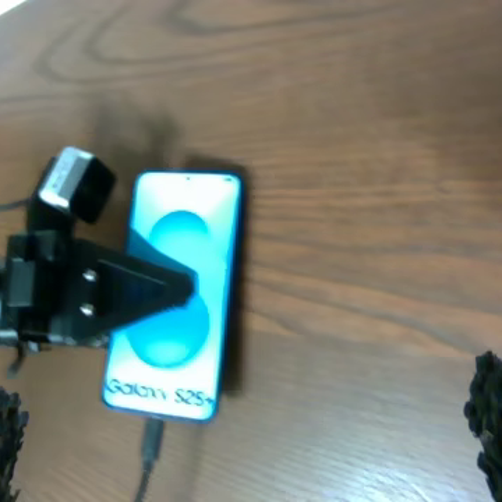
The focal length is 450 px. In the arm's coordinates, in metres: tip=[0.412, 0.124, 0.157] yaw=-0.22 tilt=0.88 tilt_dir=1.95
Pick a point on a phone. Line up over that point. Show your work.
Phone: pixel (166, 349)
Spot straight below the gripper: (411, 390)
Error right in the picture ≈ -0.149 m
Error up in the picture ≈ 0.023 m
Picture right, in the arm's axes = (cos(yaw), sin(yaw)) = (cos(-0.22), sin(-0.22)) = (0.976, -0.218)
Picture up, in the arm's axes = (-sin(yaw), cos(yaw)) = (0.218, 0.976)
Move = error right × picture right + error up × picture up = -0.149 × (0.976, -0.218) + 0.023 × (0.218, 0.976) = (-0.140, 0.055) m
Target = tip + move = (0.412, 0.124) + (-0.140, 0.055) = (0.272, 0.179) m
Distance to move = √((-0.140)² + 0.055²) = 0.150 m
Lined up to begin with (within 0.02 m)? 0.150 ≥ 0.02, so no
